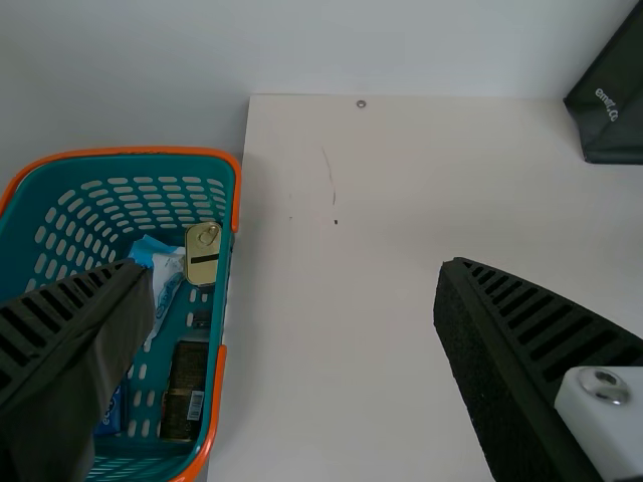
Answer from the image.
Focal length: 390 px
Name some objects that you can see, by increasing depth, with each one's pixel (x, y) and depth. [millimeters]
blue and white packet: [113, 422], 496 mm
black bag: [606, 105], 506 mm
teal plastic basket: [64, 214], 512 mm
blue and white packet: [166, 262], 565 mm
gold tin can: [202, 240], 590 mm

